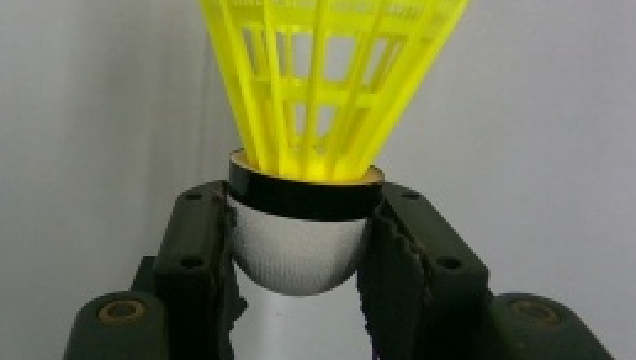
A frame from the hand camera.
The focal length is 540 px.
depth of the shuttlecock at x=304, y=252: 88 millimetres.
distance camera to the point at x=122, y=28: 149 millimetres.
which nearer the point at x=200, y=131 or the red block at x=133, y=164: No red block in this image.
